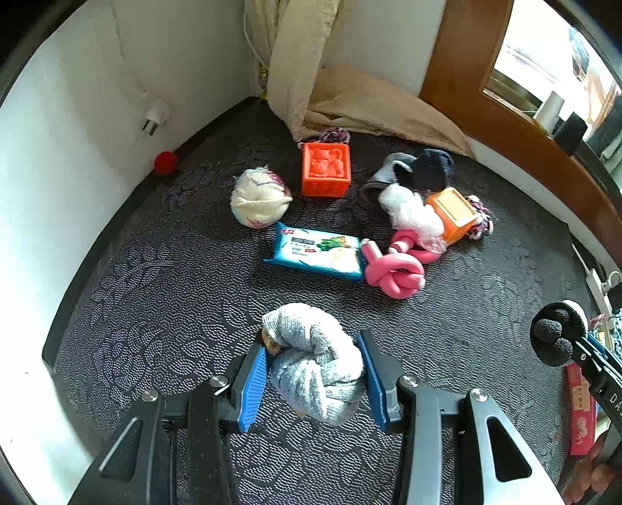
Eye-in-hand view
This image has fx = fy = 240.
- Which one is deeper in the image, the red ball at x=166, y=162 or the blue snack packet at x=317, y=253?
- I'd go with the red ball.
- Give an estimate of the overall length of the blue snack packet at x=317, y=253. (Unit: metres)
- It's 0.091 m long.
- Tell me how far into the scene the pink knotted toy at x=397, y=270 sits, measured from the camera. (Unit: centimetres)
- Roughly 22.7 cm.
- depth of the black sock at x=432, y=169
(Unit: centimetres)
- Depth: 23.0 cm.
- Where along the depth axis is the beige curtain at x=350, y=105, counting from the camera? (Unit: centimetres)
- Somewhere near 33.4 cm.
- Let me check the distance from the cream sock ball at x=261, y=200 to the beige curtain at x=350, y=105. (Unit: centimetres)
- Close to 25.8 cm.
